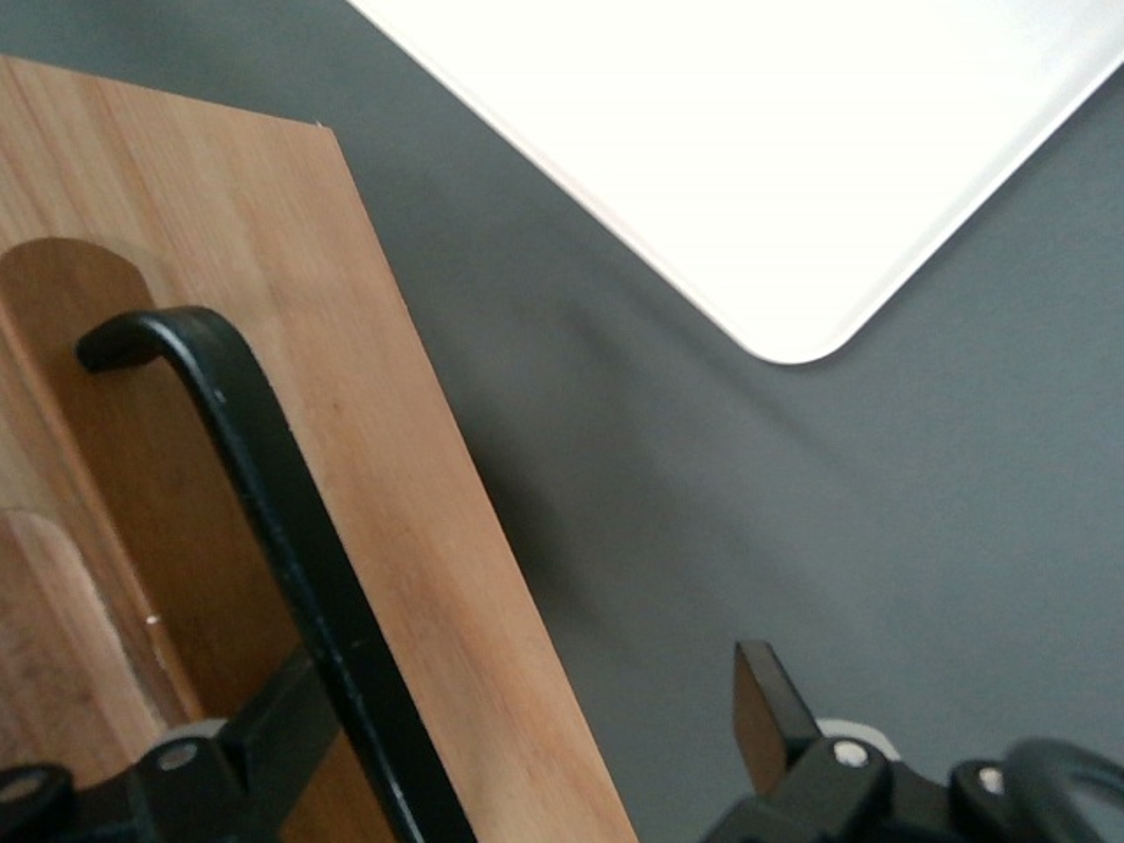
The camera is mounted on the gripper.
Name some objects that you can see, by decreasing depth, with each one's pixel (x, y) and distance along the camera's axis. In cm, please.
- white tray: [787, 167]; 31.9 cm
- wooden board with handle: [144, 603]; 12.8 cm

